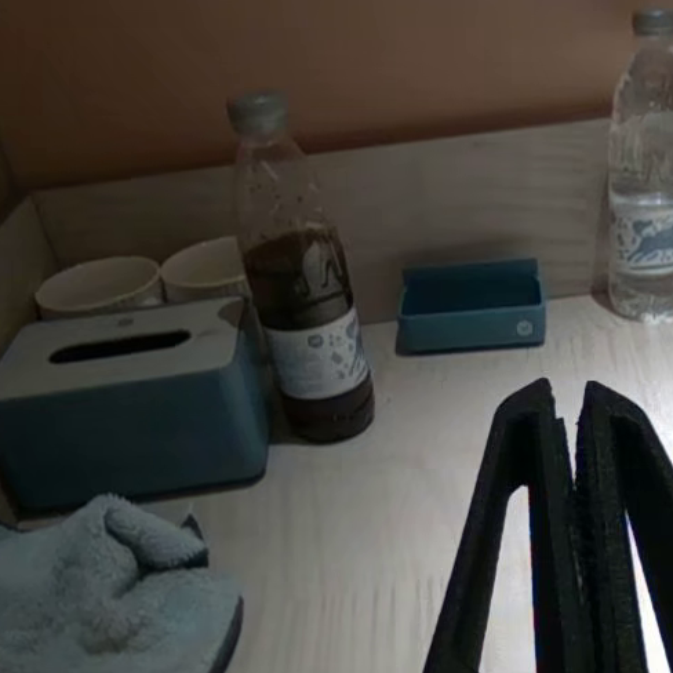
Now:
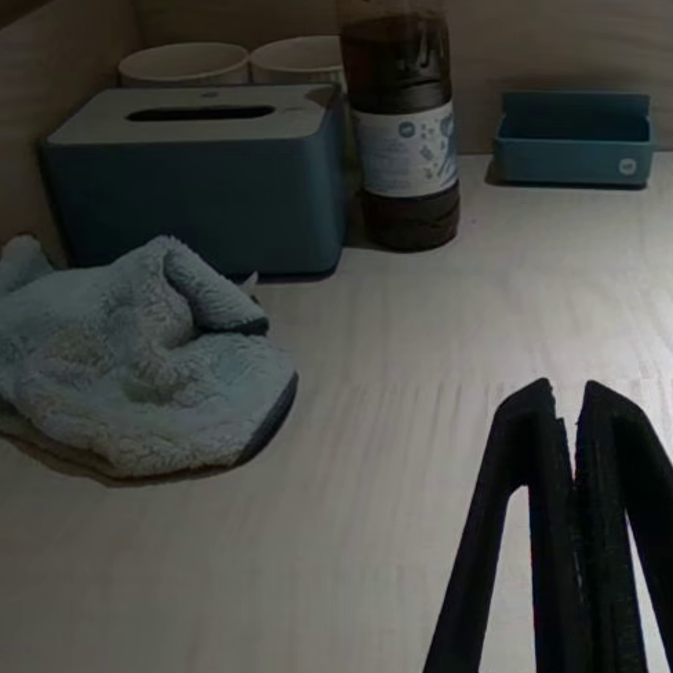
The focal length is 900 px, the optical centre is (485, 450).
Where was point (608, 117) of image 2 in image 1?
[502, 281]
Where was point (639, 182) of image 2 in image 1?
[537, 340]
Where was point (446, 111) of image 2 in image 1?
[350, 316]
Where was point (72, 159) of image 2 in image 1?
[4, 413]
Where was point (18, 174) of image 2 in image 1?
out of view
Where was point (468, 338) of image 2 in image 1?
[396, 534]
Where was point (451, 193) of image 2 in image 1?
[364, 385]
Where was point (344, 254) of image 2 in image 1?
[270, 454]
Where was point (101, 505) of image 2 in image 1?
out of view
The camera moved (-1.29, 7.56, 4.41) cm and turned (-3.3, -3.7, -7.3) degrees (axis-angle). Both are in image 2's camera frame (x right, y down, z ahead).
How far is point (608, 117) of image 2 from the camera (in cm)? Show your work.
Match in image 1: (502, 281)
Lens distortion: small
With the camera's turn undone = (502, 281) rotated by (3.3, 3.7, 7.3) degrees = (586, 233)
Shift in y = 233 - 117 = 116 px
Pixels from centre = 233 - 450 = -217 px
Depth = (focal length · move down - pixels from centre · move ahead) / shift = (900 · 7.56 - (-217) · 4.41) / 116 = (6804 - (-956.97)) / 116 = 7760.97 / 116 = 66.9 cm
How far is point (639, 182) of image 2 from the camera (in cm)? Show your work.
Match in image 1: (537, 340)
Lens distortion: small
With the camera's turn undone = (537, 340) rotated by (3.3, 3.7, 7.3) degrees = (613, 298)
Shift in y = 298 - 182 = 116 px
Pixels from centre = 298 - 450 = -152 px
Depth = (focal length · move down - pixels from centre · move ahead) / shift = (900 · 7.56 - (-152) · 4.41) / 116 = (6804 - (-670.32)) / 116 = 7474.32 / 116 = 64.4 cm
